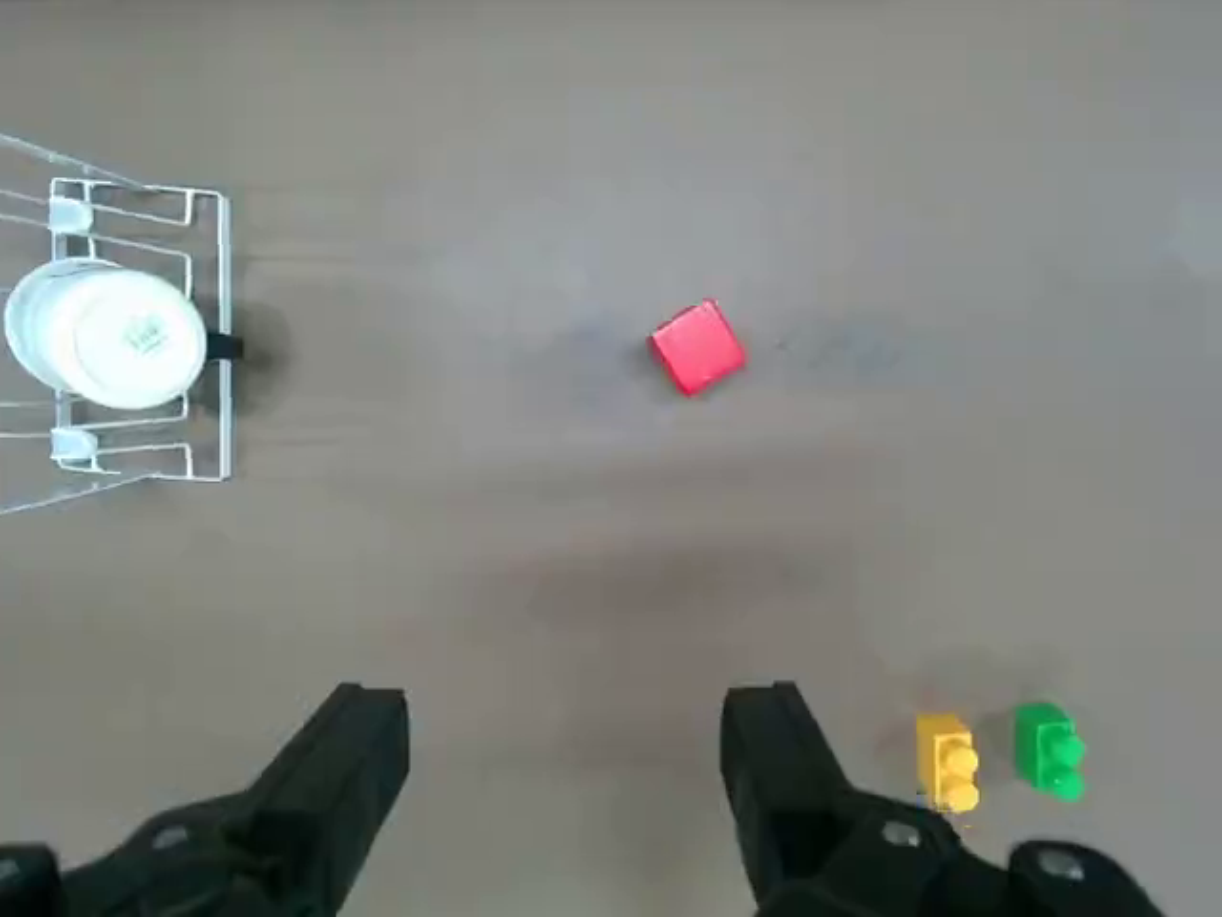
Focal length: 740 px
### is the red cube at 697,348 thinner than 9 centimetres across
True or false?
true

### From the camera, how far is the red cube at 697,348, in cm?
49

